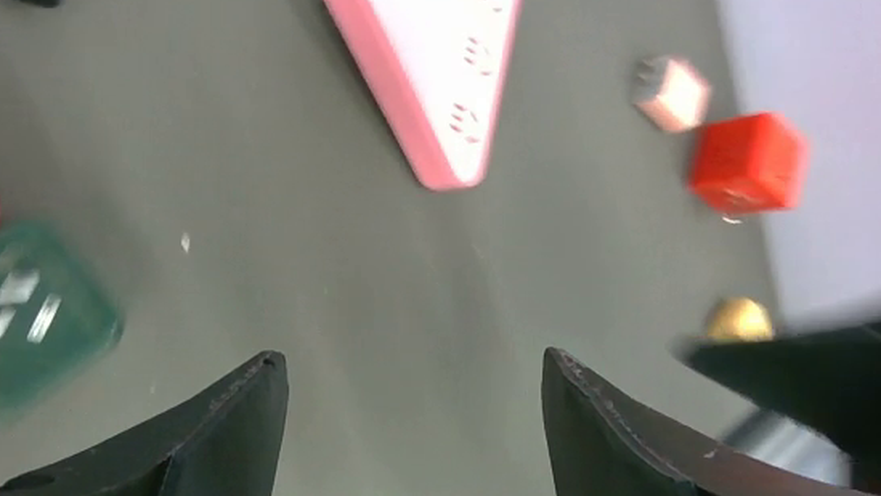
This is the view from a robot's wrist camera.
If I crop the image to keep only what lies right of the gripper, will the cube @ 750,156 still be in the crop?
Yes.
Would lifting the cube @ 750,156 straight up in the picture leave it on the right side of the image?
Yes.
